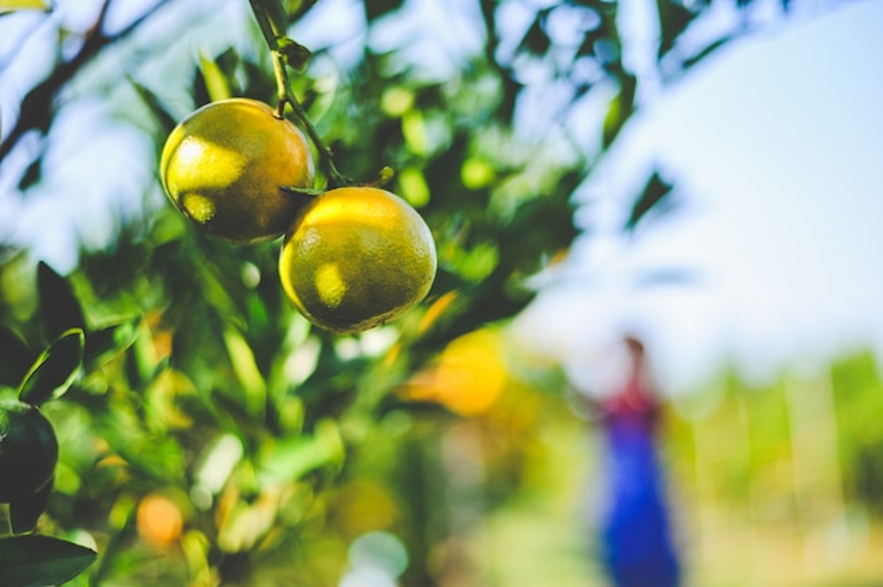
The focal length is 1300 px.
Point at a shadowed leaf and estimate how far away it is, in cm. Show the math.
Position in the image: (57, 302)
Endpoints: (41, 261), (67, 329)
Apparent size = √((67 − 41)² + (329 − 261)²) = 73 px
Actual size ≈ 3.2 cm
Depth = focal length × actual size / apparent size = 1300 × 3.2 / 73 = 57.0 cm
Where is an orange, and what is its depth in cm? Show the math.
Position in the image: (237, 170)
Endpoints: (167, 140), (302, 198)
Apparent size = √((302 − 167)² + (198 − 140)²) = 147 px
Actual size ≈ 6.0 cm
Depth = focal length × actual size / apparent size = 1300 × 6.0 / 147 = 53.1 cm
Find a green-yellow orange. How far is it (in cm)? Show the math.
Position in the image: (357, 258)
Endpoints: (281, 280), (432, 237)
Apparent size = √((432 − 281)² + (280 − 237)²) = 157 px
Actual size ≈ 6.3 cm
Depth = focal length × actual size / apparent size = 1300 × 6.3 / 157 = 52.2 cm
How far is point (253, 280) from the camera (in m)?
0.73
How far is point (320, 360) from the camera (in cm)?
71.9
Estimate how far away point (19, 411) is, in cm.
51.6
